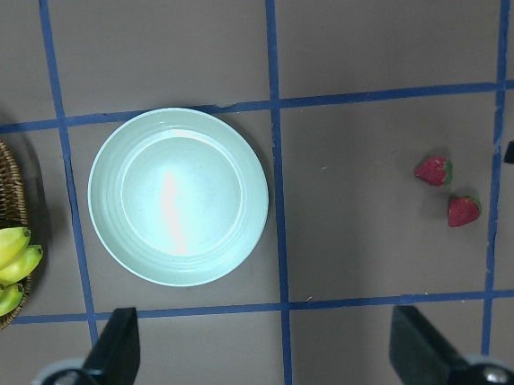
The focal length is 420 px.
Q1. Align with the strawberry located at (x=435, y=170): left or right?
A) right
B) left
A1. A) right

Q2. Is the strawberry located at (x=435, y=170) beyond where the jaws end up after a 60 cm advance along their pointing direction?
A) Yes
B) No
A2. B) No

